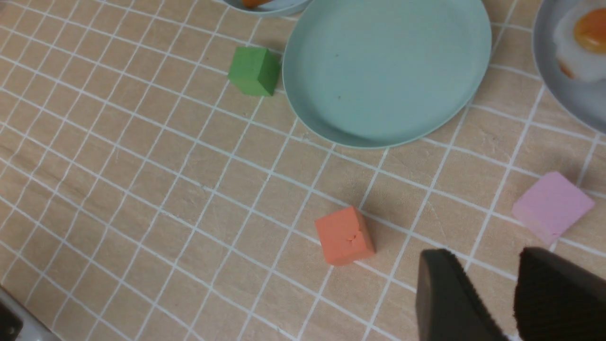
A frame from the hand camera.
Could you estimate how far pixel <230, 265> is from the camera? Measure in millimetres. Digits only.
=> 394
What's the length of the vector from pixel <230, 265> to pixel <326, 91>? Measure in millimetres. Digits only.
=> 187
From where this photo was taken, how far away is pixel <326, 91>? Measure in millimetres. Digits only.
=> 412
camera to pixel <271, 300> distance pls
Measure in millimetres. Digits only.
=> 372
Tell me the distance from the viewpoint to pixel <249, 178>. Measure in millimetres. Digits only.
=> 415
Need depth of pixel <507, 22> from the camera. Measure in millimetres. Digits only.
=> 372
